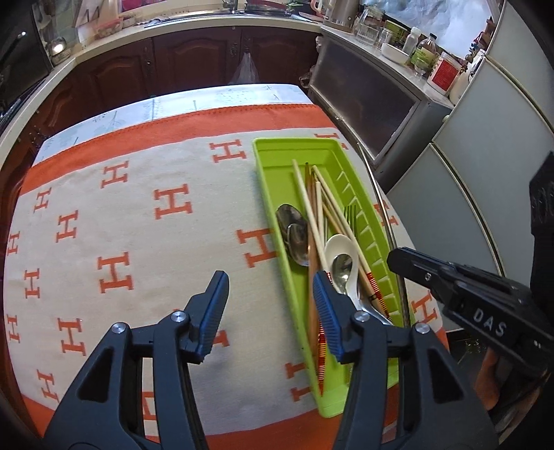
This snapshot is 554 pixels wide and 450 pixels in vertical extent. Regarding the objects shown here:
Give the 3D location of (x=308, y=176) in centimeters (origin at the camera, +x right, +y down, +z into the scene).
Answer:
(4.8, -5.3, 26.9)

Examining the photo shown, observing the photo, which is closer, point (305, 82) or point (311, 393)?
point (311, 393)

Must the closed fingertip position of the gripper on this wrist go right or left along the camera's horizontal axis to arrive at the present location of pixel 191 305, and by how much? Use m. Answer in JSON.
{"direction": "left", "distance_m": 0.035}

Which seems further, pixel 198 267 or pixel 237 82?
pixel 237 82

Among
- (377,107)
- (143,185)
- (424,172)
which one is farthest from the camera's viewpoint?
(377,107)

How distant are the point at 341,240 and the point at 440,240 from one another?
1.644 ft

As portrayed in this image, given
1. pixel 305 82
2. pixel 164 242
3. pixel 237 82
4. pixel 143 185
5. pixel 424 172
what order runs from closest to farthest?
1. pixel 164 242
2. pixel 143 185
3. pixel 424 172
4. pixel 237 82
5. pixel 305 82

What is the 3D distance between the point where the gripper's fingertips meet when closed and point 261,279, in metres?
0.08

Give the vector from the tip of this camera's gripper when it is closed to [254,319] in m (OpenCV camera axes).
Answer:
(-0.016, 0.063, 0.057)

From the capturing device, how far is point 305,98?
410 mm

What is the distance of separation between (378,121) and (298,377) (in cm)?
73.1

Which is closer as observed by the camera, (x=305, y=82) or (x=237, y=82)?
(x=237, y=82)

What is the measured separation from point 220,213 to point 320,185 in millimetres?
123

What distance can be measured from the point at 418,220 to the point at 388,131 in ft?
0.99

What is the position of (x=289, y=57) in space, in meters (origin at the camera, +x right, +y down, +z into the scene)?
(0.084, -0.741, 0.780)

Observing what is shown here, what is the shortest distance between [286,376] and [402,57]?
0.89m

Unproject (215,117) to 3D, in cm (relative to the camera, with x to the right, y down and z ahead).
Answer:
(-9.5, -16.9, 32.3)

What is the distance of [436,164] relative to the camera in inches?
17.77

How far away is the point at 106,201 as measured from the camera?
0.22 m

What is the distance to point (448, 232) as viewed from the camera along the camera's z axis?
444 mm

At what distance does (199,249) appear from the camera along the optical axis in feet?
0.70

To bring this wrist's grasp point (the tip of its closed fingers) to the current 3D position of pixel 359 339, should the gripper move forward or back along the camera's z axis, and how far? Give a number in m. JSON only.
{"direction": "back", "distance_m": 0.066}

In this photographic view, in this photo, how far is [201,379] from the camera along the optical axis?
148 mm

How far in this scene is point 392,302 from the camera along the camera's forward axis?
0.613ft

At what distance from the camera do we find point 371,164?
68.6 centimetres

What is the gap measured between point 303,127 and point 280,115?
0.154 feet

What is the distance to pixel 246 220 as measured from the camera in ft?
0.78
